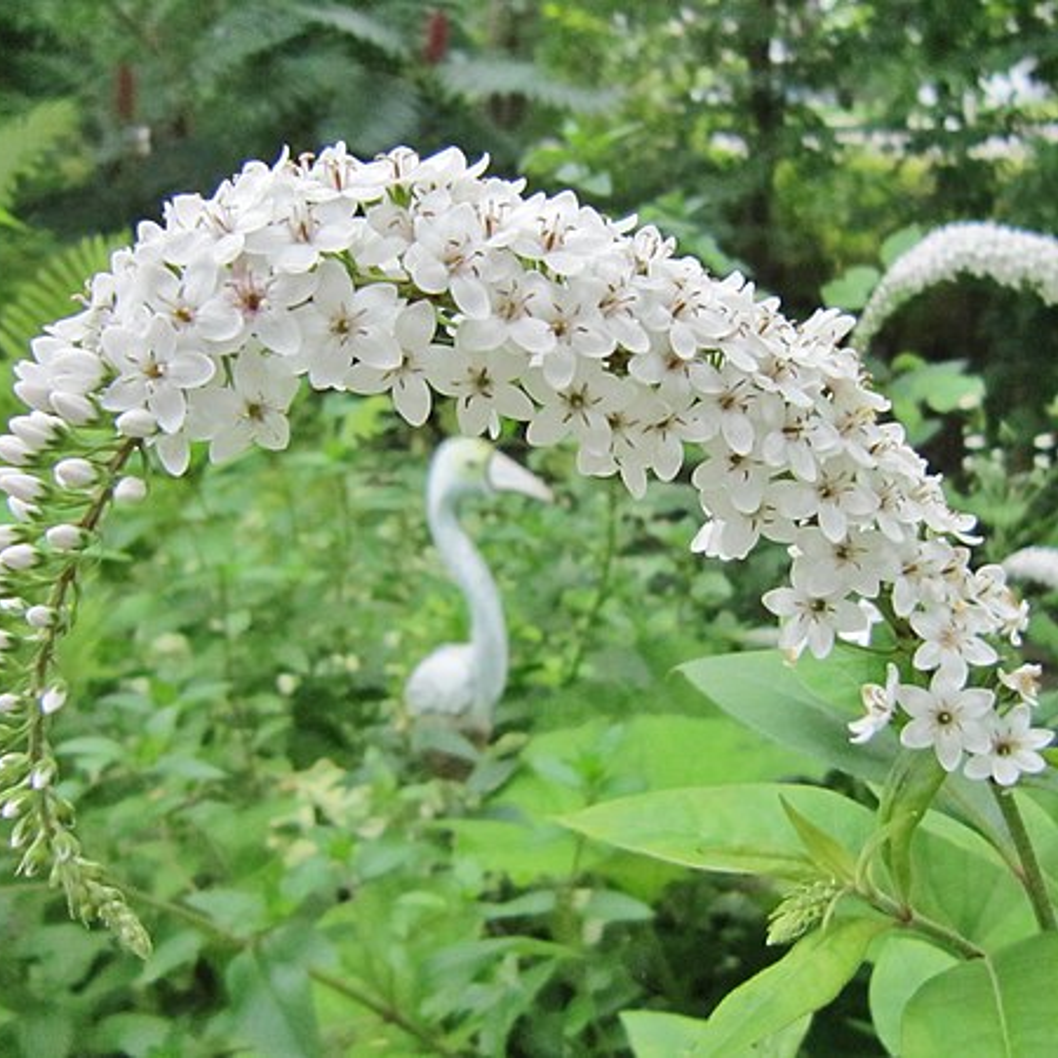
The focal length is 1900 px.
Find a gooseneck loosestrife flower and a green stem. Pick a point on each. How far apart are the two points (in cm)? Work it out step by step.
Gooseneck loosestrife flower: at (497, 353), depth ≈ 29.2 cm
Green stem: at (1026, 859), depth ≈ 30.5 cm
Difference across the image ≈ 11.6 cm
Depth difference = 30.5 − 29.2 = 1.3 cm
Total distance = √(difference across the image² + depth difference²) = √(11.6² + 1.3²) = 11.7 cm
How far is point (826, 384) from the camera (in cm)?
29.3
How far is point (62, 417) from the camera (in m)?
0.287
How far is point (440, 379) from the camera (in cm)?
29.0
